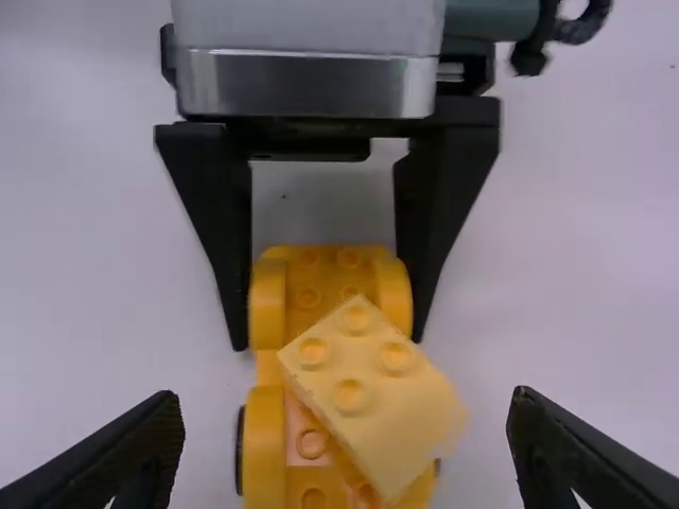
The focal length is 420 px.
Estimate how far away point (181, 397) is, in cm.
15.2
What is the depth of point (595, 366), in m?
0.168
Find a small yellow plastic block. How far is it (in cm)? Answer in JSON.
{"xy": [389, 408], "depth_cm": 11.3}
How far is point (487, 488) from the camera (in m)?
0.143
